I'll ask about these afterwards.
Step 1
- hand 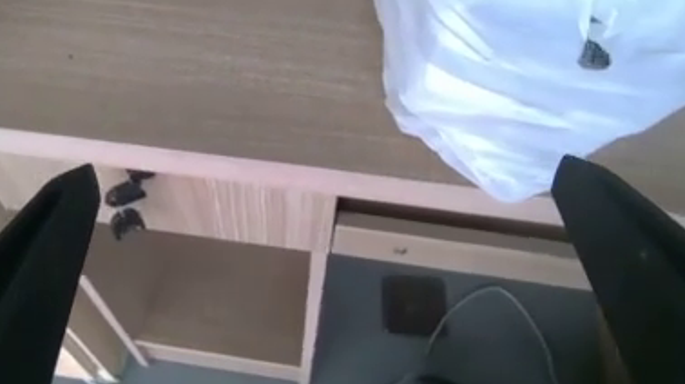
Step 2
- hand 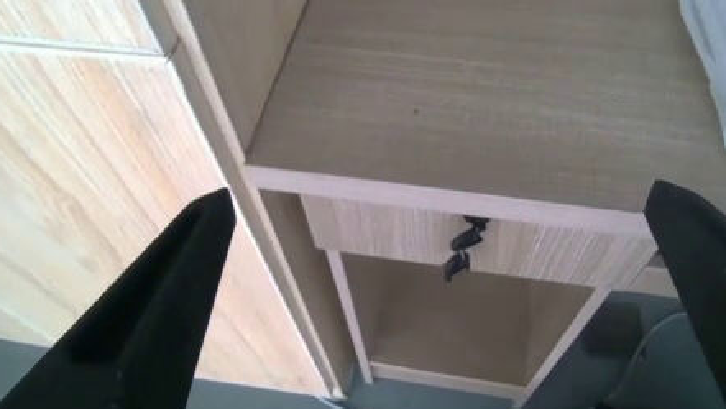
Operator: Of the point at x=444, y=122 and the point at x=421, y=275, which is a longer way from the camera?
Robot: It's the point at x=421, y=275.
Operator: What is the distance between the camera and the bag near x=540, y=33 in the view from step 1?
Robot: I'd estimate 28.5 cm.
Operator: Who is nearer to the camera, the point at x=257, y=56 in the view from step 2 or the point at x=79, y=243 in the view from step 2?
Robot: The point at x=257, y=56 in the view from step 2 sits closer.
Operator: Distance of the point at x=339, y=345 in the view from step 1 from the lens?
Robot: The point at x=339, y=345 in the view from step 1 sits about 99.1 cm away.
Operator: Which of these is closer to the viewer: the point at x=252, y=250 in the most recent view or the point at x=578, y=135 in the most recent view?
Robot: The point at x=578, y=135 in the most recent view.
